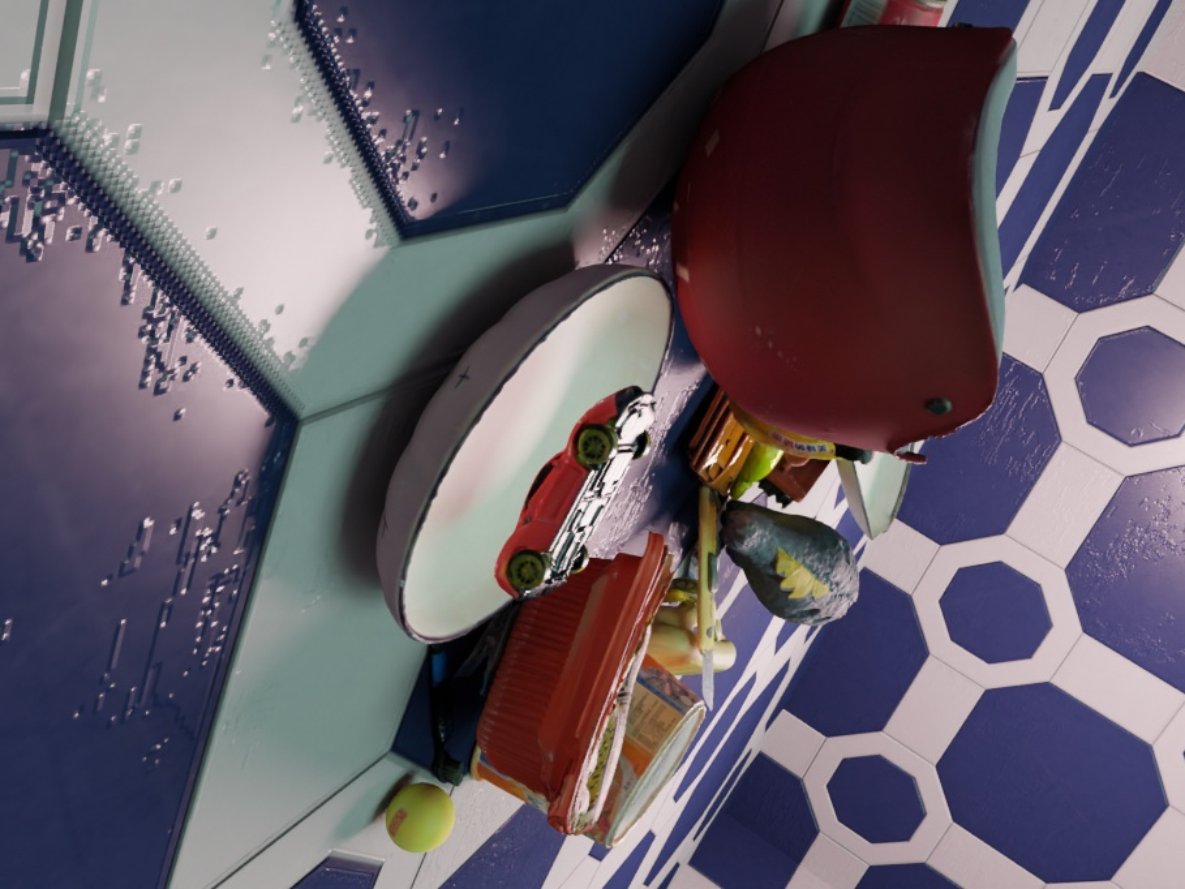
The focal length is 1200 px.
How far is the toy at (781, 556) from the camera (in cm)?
105.6
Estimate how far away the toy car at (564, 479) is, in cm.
52.2
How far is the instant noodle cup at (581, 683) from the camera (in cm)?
71.0
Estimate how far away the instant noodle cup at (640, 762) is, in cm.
85.7
